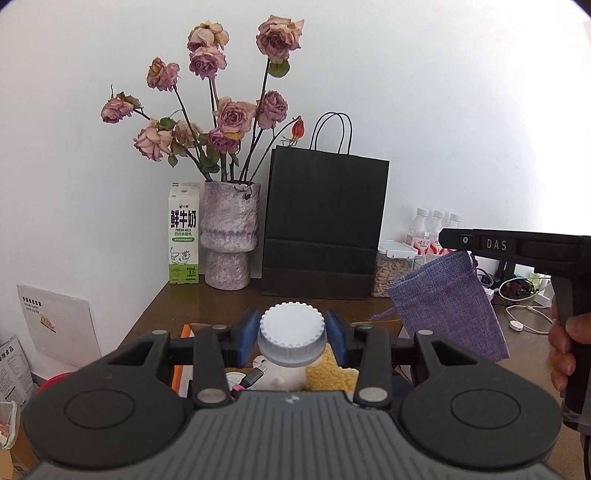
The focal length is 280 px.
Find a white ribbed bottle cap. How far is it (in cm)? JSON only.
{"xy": [292, 334], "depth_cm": 13.8}
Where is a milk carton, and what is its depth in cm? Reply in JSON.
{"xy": [184, 233], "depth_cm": 58.5}
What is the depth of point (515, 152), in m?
0.691
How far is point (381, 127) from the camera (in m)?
0.652
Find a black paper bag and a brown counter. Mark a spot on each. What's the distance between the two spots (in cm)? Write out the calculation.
Black paper bag: at (325, 225), depth ~ 59.5 cm
Brown counter: at (207, 299), depth ~ 56.1 cm
Offset across the image ~ 29.8 cm
Depth offset = 59.5 - 56.1 = 3.4 cm
Distance = sqrt(offset across the image**2 + depth offset**2) = sqrt(29.8**2 + 3.4**2) = 30.0 cm
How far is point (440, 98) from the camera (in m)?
0.636
